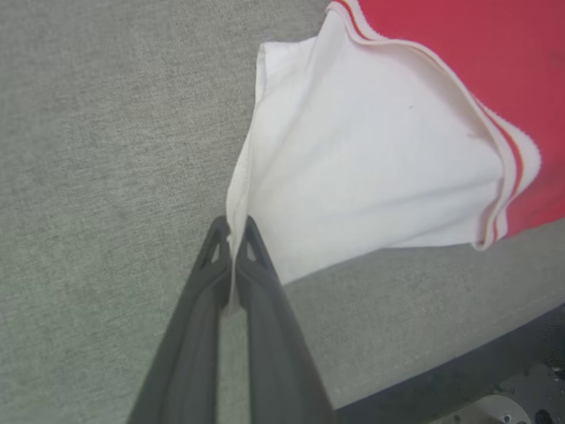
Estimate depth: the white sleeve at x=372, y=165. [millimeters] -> 148 mm, roughly.
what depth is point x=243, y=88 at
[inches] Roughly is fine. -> Maybe 6 in.
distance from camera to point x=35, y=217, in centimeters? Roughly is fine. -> Point x=35, y=217 sits about 12 cm away.
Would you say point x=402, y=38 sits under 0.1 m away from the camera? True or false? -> False.
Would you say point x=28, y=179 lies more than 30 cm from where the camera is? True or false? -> False.
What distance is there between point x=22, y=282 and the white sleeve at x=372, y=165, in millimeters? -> It's about 177 mm.
